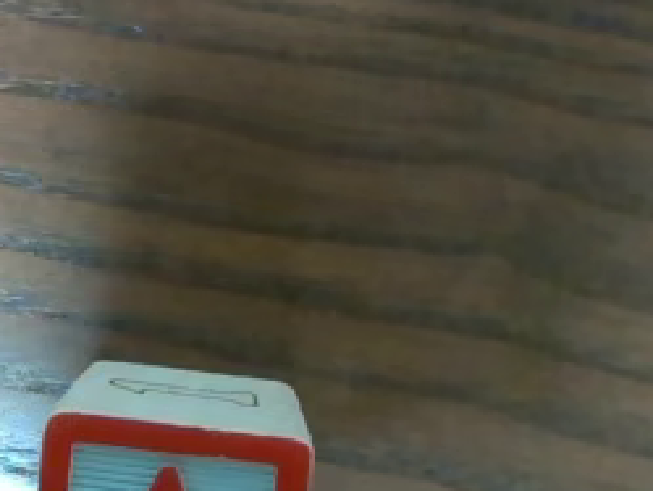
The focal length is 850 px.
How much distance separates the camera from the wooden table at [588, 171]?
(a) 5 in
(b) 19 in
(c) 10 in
a
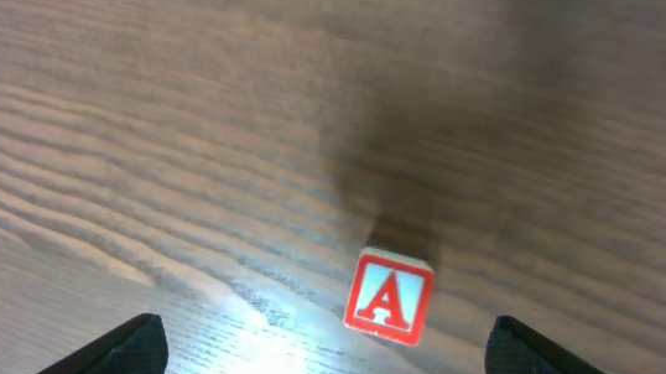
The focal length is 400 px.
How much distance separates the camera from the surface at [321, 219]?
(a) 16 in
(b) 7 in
b
